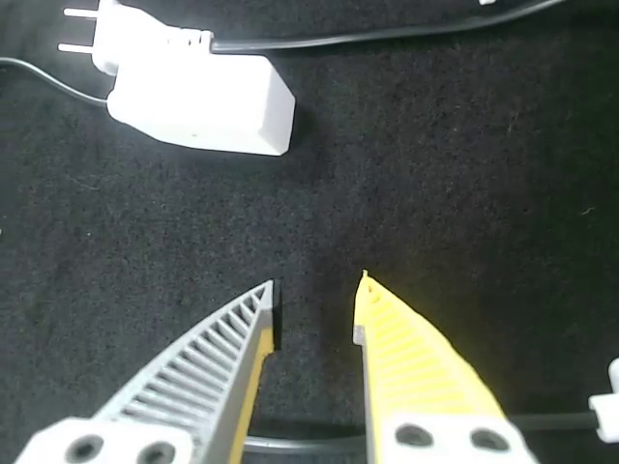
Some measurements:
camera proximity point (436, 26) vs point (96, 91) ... Point (436, 26).
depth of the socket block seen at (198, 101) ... 16.3 cm.
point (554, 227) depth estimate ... 16.3 cm.
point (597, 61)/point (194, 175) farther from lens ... Point (194, 175).
